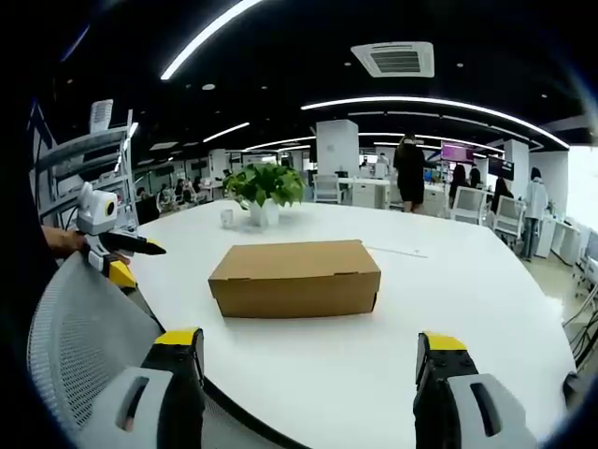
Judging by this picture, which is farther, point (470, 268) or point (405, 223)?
point (405, 223)

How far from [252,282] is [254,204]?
0.636m

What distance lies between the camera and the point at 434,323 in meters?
0.286

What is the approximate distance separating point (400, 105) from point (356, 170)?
244.9 cm

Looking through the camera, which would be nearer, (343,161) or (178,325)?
(178,325)

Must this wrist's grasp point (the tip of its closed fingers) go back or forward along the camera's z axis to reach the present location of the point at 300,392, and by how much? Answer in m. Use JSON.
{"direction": "forward", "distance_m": 0.073}

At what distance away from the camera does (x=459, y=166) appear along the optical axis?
2032 mm

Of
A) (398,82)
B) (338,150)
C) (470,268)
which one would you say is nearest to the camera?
(470,268)

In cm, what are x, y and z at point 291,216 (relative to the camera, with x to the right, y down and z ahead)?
(-8.2, -12.5, 106.5)

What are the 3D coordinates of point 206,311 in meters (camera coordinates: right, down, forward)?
(-0.209, 0.149, 0.356)

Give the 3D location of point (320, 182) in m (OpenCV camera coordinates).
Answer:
(0.253, -1.038, 3.510)

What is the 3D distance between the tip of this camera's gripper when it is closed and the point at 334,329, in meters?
0.213

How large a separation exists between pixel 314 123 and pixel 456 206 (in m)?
5.047

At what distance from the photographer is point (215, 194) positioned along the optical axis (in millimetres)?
5486

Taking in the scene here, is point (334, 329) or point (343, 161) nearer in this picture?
point (334, 329)

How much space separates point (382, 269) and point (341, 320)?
0.217 m

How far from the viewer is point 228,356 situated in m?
0.254

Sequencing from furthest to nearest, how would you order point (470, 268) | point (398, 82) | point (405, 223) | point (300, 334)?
point (398, 82), point (405, 223), point (470, 268), point (300, 334)

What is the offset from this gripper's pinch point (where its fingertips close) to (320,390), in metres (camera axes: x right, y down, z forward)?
(0.007, 0.141, 0.075)

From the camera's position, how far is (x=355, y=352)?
26.1 centimetres

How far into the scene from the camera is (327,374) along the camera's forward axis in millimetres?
227

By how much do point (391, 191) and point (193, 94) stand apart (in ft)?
13.161

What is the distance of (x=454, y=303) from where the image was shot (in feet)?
1.059

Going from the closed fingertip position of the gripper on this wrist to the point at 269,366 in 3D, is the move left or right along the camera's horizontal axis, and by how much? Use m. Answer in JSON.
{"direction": "left", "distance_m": 0.066}

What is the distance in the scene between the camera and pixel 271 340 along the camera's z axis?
0.964 feet

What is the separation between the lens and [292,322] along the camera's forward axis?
0.334 m

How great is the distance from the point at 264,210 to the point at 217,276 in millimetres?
599
